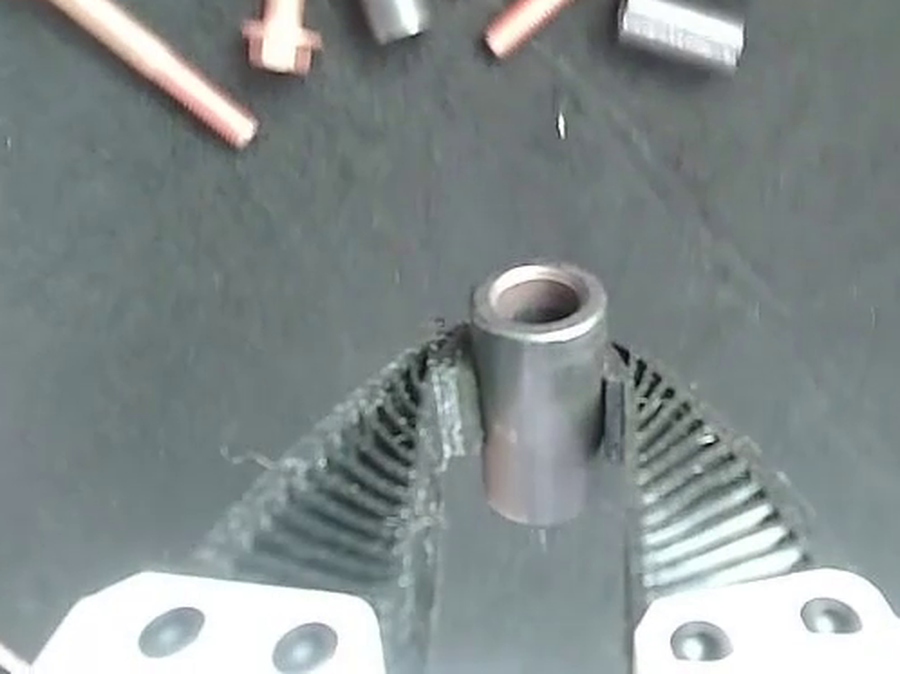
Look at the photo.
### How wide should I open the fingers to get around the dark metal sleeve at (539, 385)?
1.8cm

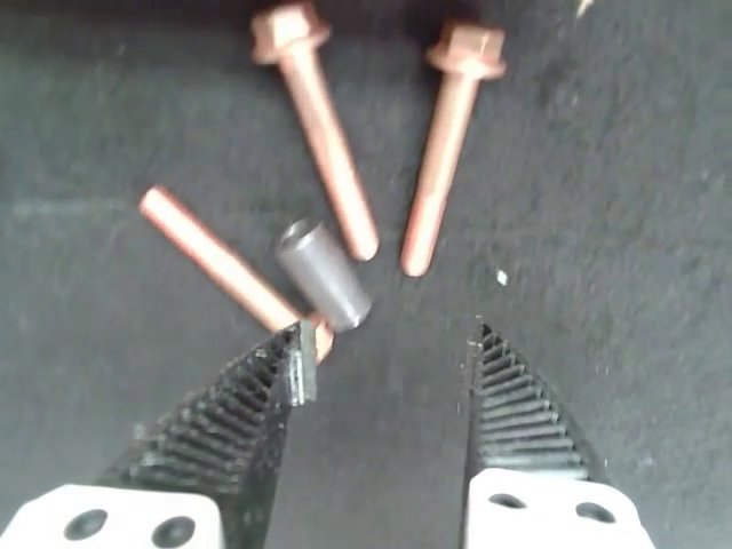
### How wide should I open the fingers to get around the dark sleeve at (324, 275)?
1.7cm

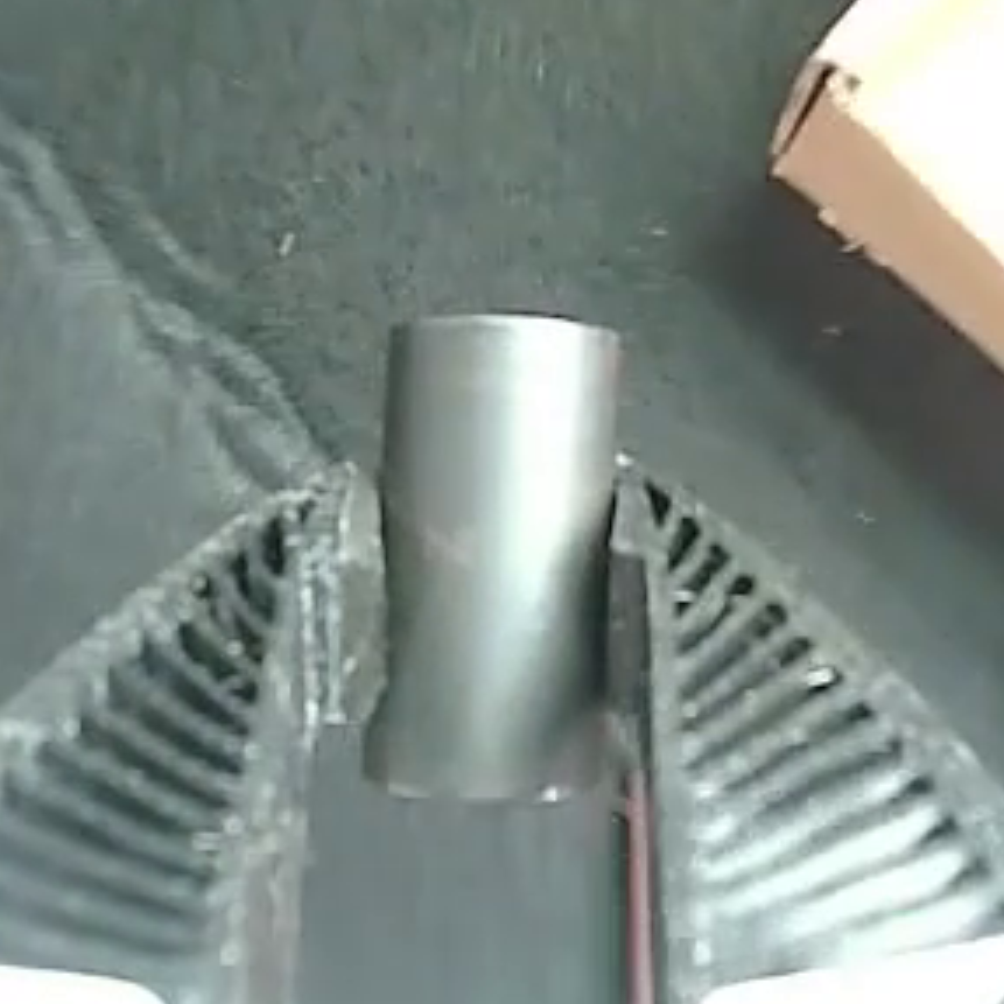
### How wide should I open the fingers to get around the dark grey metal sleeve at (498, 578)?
1.8cm

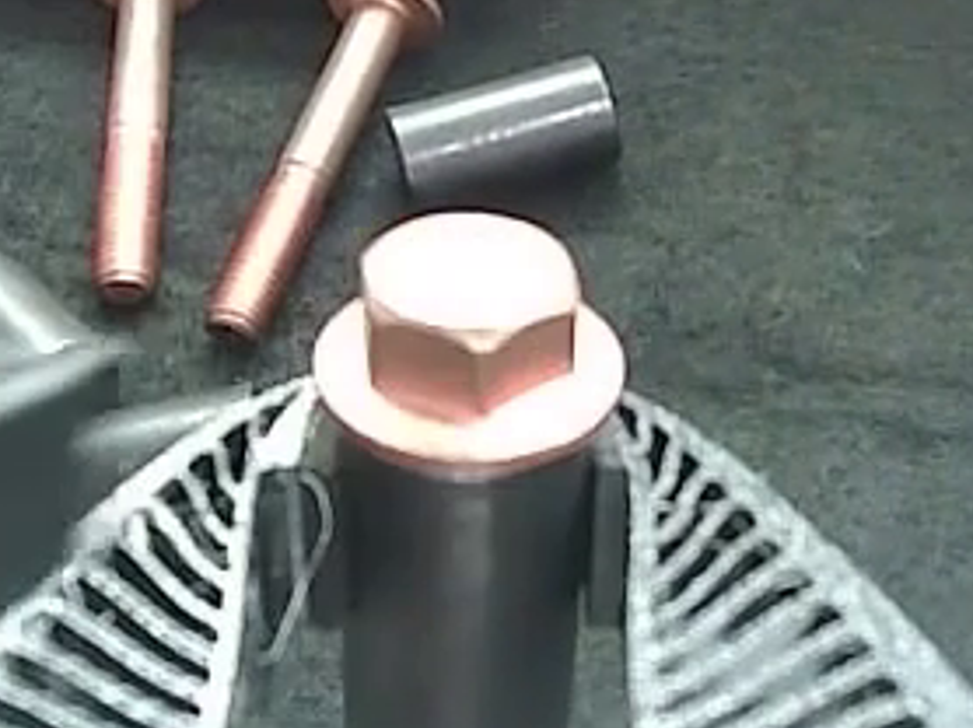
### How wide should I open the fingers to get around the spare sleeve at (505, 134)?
1.9cm

